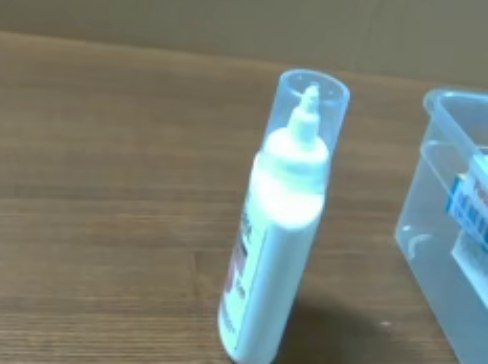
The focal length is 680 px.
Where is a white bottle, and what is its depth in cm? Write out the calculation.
Pixel: (292, 166)
Opposite edges: (244, 211), (315, 229)
Span in pixels = sqrt((315 - 244)^2 + (229 - 211)^2) = 73 px
Actual span: about 3.0 cm
Depth = focal length * actual span / span in pixels = 680 * 3.0 / 73 = 27.9 cm
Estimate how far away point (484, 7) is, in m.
0.638
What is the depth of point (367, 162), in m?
0.508
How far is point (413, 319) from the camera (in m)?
0.368
